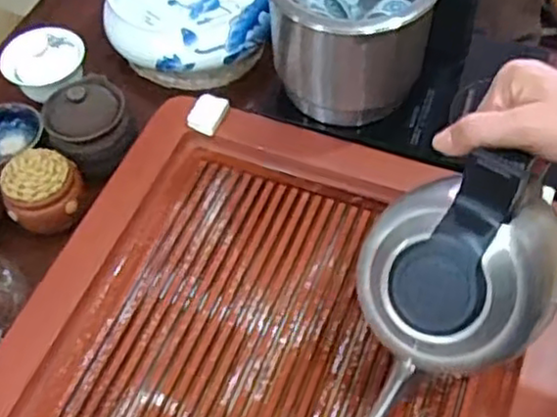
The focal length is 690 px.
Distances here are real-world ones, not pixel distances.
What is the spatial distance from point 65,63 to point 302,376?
469mm

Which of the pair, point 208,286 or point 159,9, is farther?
point 159,9

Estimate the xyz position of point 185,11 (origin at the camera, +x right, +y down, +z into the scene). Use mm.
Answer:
(-118, -250, 902)

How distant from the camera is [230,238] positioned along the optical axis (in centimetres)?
67.2

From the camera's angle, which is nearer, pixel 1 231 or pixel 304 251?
pixel 304 251

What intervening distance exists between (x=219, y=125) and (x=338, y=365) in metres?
0.293

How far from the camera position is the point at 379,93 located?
2.278 ft

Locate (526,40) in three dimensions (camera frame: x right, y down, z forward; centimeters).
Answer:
(30.3, -20.5, 85.1)

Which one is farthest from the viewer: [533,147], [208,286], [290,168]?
[290,168]

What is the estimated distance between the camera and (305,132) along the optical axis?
737 mm

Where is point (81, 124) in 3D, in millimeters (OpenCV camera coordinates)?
(-202, -86, 726)

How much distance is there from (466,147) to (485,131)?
0.015 meters

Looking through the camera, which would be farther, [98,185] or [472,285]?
[98,185]

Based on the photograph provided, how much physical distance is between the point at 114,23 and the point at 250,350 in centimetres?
44.0

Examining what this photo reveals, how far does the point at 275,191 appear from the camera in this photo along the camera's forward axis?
707mm

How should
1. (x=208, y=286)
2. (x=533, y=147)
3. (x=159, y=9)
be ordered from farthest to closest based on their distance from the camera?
(x=159, y=9) → (x=208, y=286) → (x=533, y=147)

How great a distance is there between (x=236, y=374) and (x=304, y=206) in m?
0.190

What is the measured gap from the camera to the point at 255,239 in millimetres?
672

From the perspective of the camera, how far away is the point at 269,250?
2.183ft

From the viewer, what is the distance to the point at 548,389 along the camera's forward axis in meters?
0.568

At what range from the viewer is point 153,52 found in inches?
32.23

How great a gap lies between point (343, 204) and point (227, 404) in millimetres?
234

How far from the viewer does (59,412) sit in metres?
0.585
